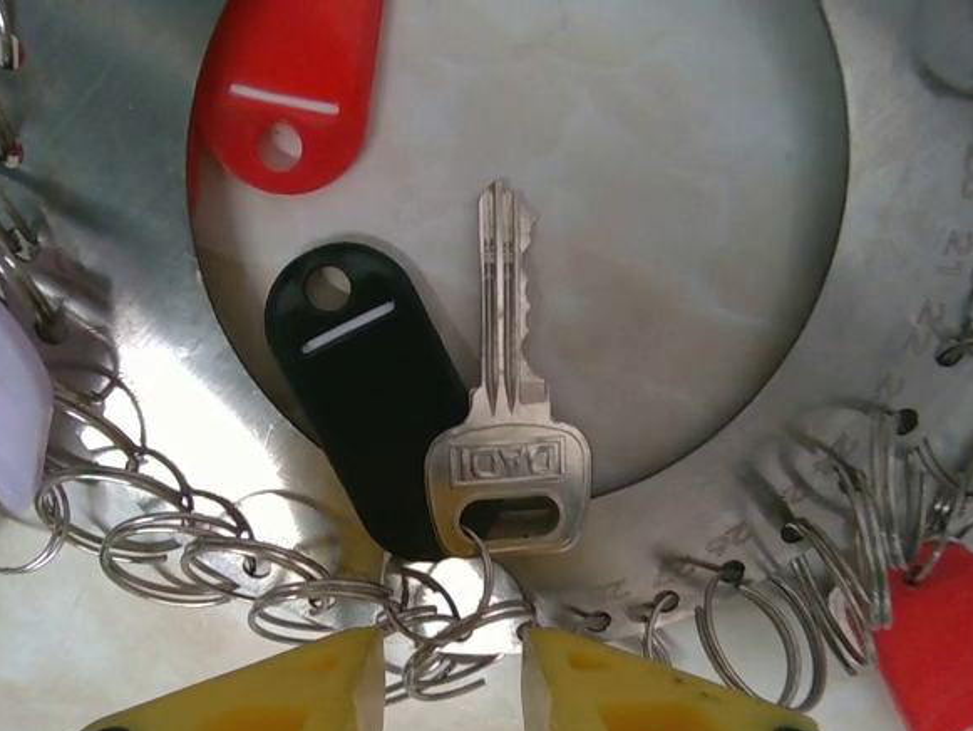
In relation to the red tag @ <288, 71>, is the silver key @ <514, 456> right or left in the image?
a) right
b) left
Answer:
a
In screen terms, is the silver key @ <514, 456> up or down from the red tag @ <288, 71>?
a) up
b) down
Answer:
b
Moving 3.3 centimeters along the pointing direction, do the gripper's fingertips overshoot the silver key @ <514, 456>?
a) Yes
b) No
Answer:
a
